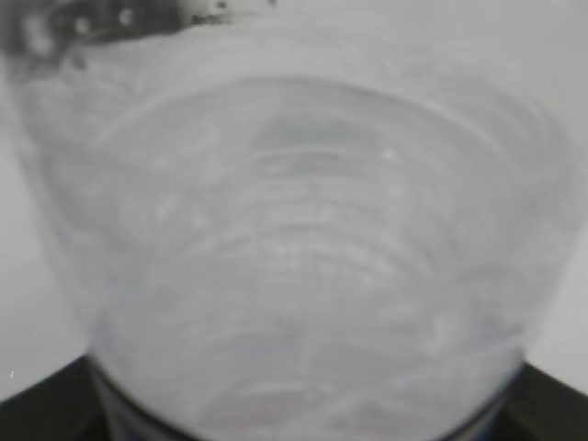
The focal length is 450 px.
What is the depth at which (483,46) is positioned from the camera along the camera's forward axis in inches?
16.42

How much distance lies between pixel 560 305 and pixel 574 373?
0.172 feet

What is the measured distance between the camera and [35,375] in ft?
0.835

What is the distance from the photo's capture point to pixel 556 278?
1.045 feet

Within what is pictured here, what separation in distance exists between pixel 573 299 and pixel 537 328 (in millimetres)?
43

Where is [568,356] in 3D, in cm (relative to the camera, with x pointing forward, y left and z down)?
(27.1, -16.2, 9.1)

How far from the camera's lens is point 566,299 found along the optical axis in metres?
0.307

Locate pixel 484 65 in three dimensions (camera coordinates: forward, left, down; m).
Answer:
(0.418, -0.174, -0.127)

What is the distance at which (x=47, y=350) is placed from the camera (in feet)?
0.876

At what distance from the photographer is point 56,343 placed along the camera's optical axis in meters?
0.271

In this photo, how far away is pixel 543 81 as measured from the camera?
15.46 inches

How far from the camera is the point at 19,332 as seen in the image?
0.277 m

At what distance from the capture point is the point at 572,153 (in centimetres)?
38.2

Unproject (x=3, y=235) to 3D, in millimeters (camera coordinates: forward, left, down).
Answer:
(346, 223, 24)

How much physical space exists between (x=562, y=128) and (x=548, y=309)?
172 mm

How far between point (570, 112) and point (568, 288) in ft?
0.523
